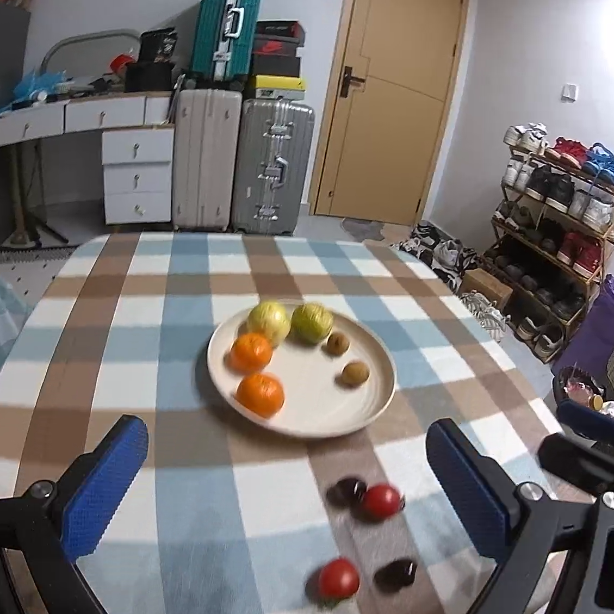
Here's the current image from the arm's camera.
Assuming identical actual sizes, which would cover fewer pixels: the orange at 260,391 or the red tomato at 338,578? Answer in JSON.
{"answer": "the orange"}
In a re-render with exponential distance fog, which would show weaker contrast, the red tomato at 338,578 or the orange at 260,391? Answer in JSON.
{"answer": "the orange"}
